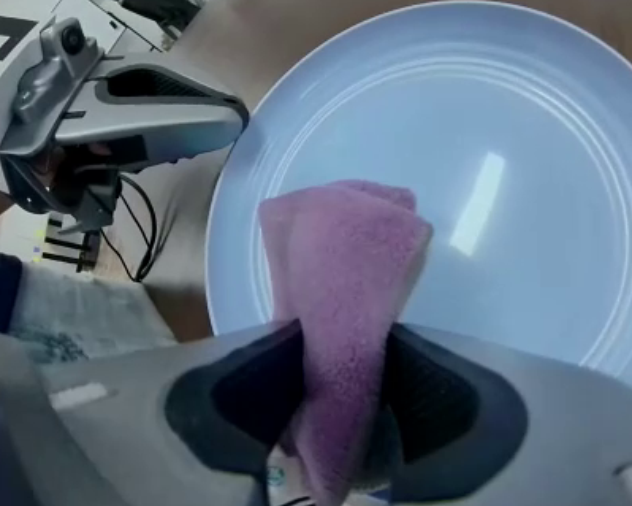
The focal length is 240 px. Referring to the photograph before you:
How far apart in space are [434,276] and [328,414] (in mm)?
78

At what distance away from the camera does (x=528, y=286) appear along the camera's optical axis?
0.087 m

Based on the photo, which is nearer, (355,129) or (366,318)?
(366,318)

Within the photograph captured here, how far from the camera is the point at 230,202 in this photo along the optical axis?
0.154 metres

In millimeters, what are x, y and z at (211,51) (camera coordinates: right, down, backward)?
(-175, -303, -283)

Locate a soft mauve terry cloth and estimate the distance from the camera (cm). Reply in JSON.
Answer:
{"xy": [346, 256], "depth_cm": 9.8}

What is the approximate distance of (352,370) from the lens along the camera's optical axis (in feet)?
0.288

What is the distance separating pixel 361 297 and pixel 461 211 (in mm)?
65

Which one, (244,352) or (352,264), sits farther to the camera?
(352,264)

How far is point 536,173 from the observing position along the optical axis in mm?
85

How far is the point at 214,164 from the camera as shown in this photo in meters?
0.215

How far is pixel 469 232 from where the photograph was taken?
0.103m

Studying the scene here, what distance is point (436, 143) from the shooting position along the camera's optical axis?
0.111 m

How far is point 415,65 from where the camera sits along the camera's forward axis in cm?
11.2

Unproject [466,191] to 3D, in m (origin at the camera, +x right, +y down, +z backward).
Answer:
(0.075, -0.029, -0.104)

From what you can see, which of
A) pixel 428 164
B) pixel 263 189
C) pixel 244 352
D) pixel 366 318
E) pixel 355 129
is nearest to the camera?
pixel 244 352

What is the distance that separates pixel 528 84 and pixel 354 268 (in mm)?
136

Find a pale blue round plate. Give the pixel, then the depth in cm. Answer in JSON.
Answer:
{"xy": [545, 202], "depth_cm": 8.3}

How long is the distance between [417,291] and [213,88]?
0.169 metres
